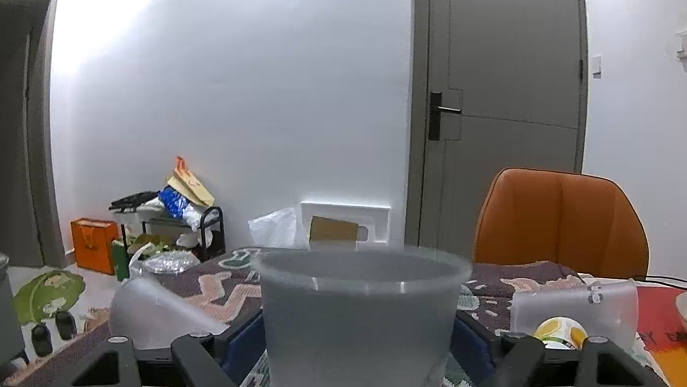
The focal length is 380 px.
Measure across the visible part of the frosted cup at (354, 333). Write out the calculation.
Real span ≈ 6.3 cm
Opposite edges: (266, 338), (452, 329)
Span in pixels = √((452 − 266)² + (338 − 329)²) = 186 px
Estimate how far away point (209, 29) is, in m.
1.76
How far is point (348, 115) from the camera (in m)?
1.79
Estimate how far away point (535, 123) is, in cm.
164.6
